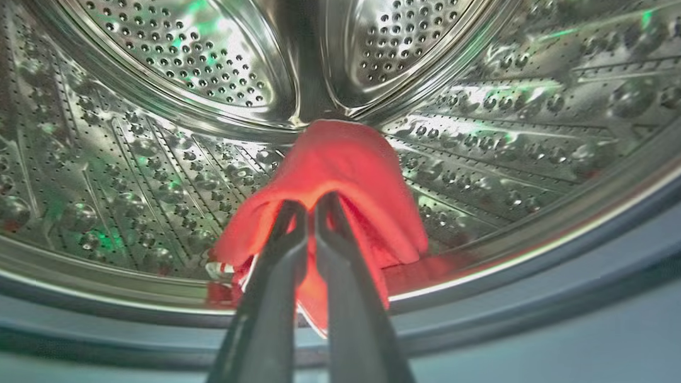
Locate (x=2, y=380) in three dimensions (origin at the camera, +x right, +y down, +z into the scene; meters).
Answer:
(-0.137, 0.078, 0.111)

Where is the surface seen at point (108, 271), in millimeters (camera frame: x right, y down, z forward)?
(-137, 48, 173)

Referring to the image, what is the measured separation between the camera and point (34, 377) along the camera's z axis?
0.12 meters

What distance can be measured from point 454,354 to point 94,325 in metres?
0.19

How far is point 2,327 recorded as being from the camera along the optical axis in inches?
4.74

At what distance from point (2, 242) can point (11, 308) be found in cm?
3.3

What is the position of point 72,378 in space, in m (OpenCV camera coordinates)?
(-0.123, 0.086, 0.132)

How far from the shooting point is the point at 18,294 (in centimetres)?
13.1

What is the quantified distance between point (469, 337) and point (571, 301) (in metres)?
0.05

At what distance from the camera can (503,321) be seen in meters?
0.17

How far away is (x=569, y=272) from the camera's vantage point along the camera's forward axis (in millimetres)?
152

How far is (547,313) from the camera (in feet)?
0.50

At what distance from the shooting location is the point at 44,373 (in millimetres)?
125

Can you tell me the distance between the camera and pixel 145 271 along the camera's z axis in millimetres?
189

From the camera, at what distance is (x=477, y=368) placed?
16.2cm
